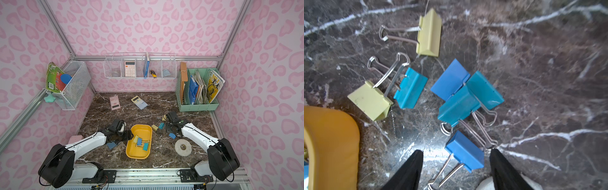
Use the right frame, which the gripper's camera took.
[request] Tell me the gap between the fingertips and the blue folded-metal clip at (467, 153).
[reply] 5.5 cm
